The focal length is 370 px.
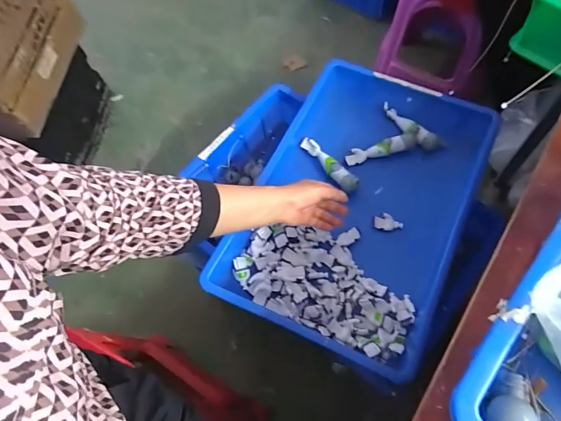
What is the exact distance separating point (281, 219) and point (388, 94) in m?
0.43

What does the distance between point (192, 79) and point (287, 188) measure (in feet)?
4.28

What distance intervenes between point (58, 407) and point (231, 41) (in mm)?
1612

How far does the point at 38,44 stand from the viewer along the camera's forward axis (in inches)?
46.53

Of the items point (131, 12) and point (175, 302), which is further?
point (131, 12)

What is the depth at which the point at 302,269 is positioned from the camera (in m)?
0.66

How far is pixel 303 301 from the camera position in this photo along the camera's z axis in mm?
628

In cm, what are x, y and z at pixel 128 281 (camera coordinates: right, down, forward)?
(-45.1, 21.8, 114.6)

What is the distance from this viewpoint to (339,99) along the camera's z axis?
843 mm

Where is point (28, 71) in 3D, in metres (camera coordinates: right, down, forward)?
(-0.681, -0.372, 1.112)

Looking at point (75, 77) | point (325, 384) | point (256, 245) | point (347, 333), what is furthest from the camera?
point (75, 77)

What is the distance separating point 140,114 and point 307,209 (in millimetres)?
1247

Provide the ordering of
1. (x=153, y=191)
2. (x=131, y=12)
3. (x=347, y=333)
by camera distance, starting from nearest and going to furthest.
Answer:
(x=153, y=191) → (x=347, y=333) → (x=131, y=12)

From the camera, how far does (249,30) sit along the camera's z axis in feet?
5.14

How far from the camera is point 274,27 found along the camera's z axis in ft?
5.08

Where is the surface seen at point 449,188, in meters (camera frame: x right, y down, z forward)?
(0.339, -0.041, 0.721)

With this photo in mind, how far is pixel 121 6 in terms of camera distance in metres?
1.66

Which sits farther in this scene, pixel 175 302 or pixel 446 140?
pixel 175 302

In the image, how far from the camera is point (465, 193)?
71.2 centimetres

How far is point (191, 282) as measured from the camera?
114.0cm

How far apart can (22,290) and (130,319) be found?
101.0 cm

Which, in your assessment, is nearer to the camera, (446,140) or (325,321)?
(325,321)

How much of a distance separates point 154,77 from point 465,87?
1263 mm
